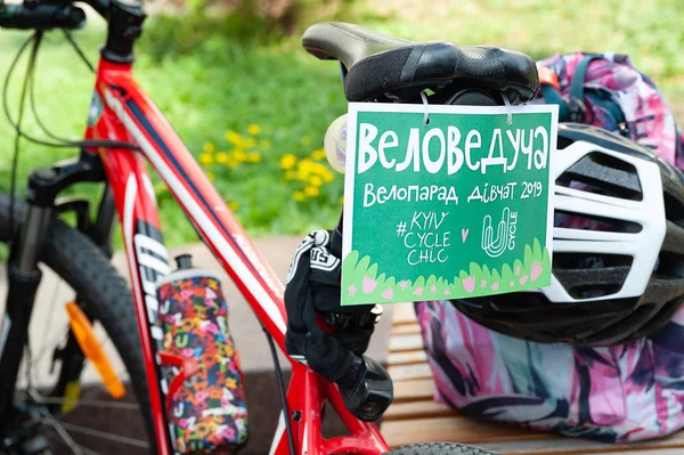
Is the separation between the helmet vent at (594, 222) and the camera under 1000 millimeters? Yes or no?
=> no
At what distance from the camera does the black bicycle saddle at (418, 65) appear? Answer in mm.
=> 1341 millimeters, roughly.
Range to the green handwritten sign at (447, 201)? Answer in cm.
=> Maybe 136.4 centimeters.
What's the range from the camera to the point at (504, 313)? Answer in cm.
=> It's roughly 164.8 centimeters from the lens.
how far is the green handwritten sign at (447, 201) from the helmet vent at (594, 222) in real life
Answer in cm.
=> About 38.7 centimeters apart.
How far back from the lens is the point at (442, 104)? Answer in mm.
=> Depth: 1369 millimeters.
